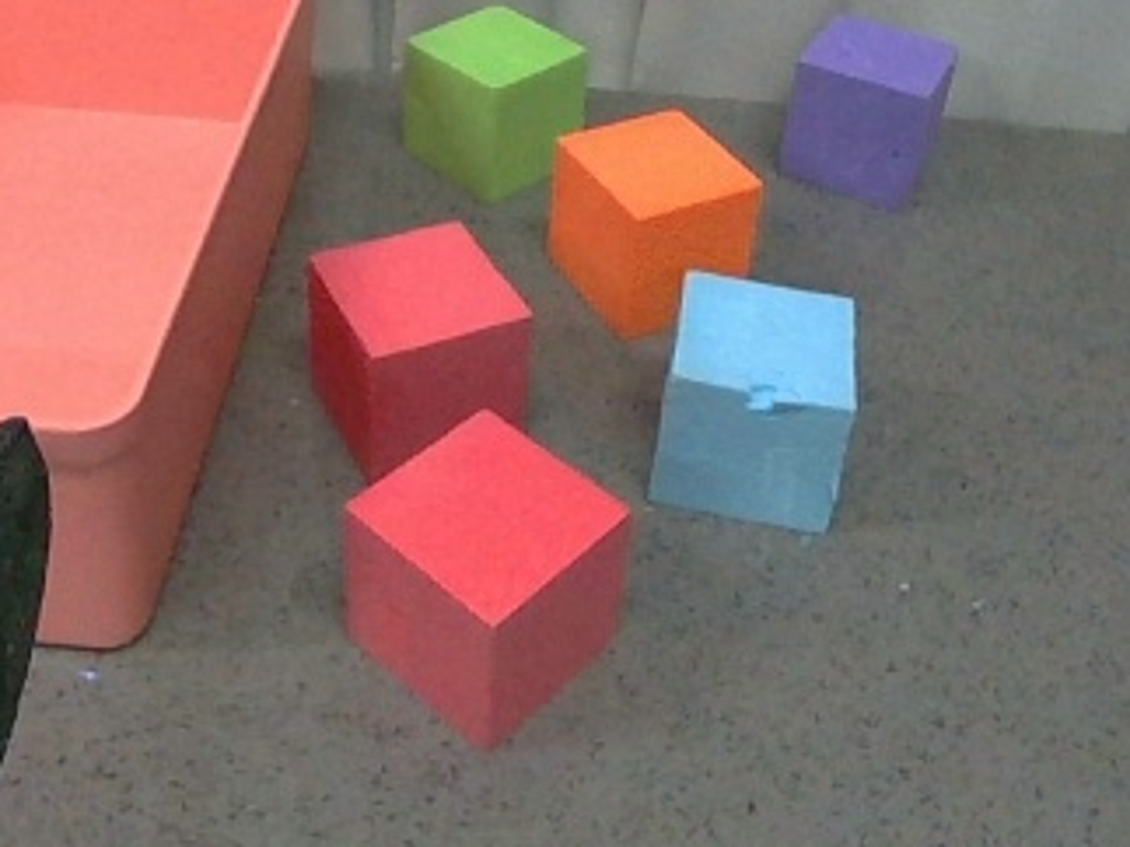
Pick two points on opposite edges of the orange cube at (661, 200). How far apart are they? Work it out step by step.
Actual span ≈ 8.6 cm
Edge pixels: (560, 269), (731, 154)
Span in pixels = √((731 - 560)² + (269 - 154)²) = 206 px
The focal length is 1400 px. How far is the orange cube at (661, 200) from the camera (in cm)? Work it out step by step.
Depth = focal length · actual span / span in pixels = 1400 · 8.6 / 206 = 58.4 cm
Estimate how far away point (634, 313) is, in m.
0.55
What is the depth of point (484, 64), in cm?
61.9
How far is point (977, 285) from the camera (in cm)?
60.3
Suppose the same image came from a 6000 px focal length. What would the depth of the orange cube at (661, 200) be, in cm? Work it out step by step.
Depth = focal length · actual span / span in pixels = 6000 · 8.6 / 206 = 250.5 cm
